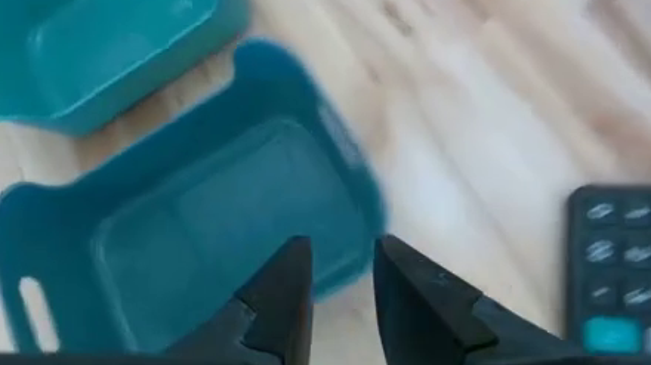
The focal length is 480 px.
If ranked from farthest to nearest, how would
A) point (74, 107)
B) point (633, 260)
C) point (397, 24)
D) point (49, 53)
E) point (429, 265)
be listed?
point (49, 53), point (397, 24), point (74, 107), point (633, 260), point (429, 265)

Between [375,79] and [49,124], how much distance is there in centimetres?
21.9

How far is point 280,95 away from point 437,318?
0.243 m

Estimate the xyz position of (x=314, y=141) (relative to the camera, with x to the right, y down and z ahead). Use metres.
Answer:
(-0.008, -0.027, 0.317)

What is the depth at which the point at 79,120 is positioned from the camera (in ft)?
1.043

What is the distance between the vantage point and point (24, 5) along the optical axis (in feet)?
1.185

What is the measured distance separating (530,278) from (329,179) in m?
0.130

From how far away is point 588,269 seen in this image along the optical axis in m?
0.265

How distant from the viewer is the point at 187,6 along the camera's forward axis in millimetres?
363

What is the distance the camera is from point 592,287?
10.31 inches

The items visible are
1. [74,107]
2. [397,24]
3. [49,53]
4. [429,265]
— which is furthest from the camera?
[49,53]

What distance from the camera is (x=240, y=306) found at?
71mm

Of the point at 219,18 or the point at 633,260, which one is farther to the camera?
the point at 219,18

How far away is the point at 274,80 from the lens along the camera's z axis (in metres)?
0.285

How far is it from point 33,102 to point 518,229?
0.349 metres

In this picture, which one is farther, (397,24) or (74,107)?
(397,24)

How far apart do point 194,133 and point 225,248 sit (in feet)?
0.254

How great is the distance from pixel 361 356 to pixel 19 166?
0.294 meters

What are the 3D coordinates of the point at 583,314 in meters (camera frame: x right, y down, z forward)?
(0.134, 0.069, 0.261)

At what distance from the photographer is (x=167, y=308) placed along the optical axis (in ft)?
1.010

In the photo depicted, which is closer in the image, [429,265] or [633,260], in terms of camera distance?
[429,265]

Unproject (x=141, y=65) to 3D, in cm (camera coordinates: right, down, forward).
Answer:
(-12.0, -7.6, 30.4)

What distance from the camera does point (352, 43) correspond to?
33.6 centimetres
